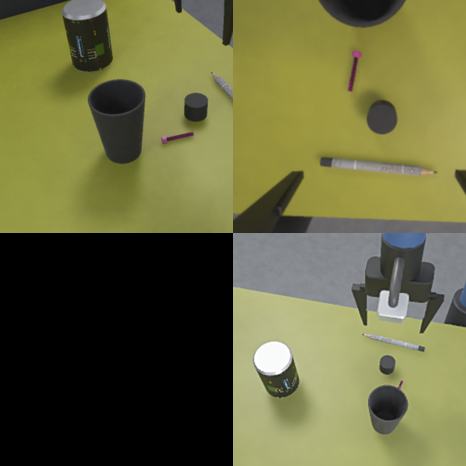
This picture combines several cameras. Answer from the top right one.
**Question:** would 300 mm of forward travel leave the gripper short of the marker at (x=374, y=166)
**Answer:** No

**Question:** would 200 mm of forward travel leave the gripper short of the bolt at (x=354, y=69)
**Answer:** No

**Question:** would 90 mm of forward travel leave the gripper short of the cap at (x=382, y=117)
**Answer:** Yes

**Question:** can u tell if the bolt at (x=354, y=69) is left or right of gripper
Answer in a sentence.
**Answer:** Aligning the TCP with the bolt at (x=354, y=69) requires a shift to the left.

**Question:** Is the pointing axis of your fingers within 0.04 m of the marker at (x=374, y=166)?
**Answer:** No

